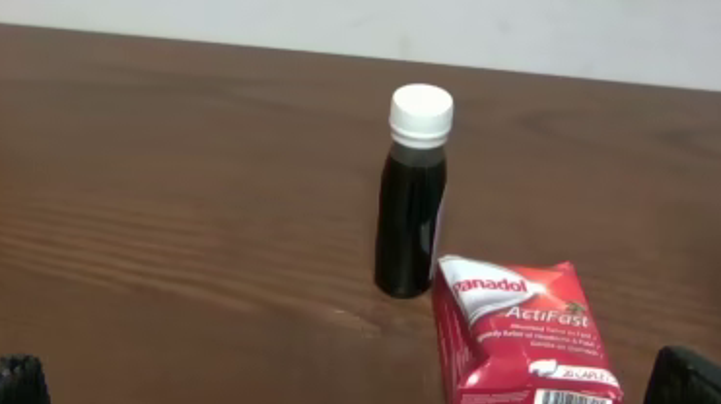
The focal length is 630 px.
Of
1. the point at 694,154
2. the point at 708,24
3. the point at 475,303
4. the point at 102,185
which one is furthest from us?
the point at 708,24

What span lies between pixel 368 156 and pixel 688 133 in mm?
266

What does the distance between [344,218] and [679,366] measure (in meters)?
0.328

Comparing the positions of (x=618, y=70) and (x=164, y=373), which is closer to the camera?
(x=164, y=373)

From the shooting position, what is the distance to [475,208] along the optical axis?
1.390 feet

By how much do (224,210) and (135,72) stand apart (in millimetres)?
244

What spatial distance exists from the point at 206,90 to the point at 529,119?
28.0 cm

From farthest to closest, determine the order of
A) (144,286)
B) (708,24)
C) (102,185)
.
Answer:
(708,24) → (102,185) → (144,286)

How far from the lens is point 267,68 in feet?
1.956

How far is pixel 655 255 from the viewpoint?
392 millimetres

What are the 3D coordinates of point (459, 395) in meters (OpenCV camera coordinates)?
(0.042, 0.082, 0.275)

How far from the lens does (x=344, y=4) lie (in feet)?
1.931

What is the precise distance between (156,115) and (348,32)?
0.673 ft

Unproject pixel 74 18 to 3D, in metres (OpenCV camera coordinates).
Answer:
(-0.304, -0.195, 0.646)

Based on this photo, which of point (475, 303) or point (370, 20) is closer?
point (475, 303)

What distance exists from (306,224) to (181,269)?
83 millimetres

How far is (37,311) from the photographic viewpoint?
32.9 centimetres

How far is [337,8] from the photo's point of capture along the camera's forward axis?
59.3 centimetres

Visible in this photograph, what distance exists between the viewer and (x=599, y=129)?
1.705 ft

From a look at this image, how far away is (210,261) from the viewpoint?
369mm

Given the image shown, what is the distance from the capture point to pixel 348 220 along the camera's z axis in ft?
1.331

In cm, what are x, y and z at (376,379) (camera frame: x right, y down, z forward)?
(0.7, 8.4, 30.7)

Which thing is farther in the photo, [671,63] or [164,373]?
[671,63]
